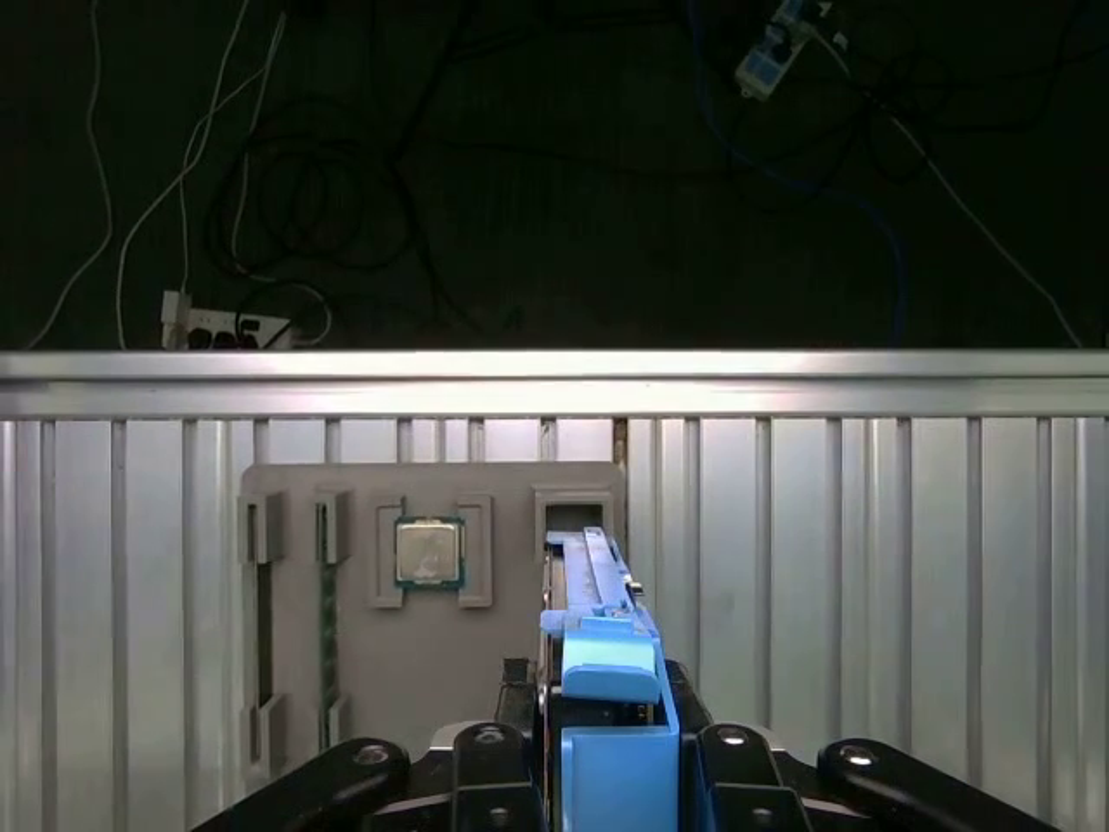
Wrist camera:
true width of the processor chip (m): 0.03
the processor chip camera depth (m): 0.36
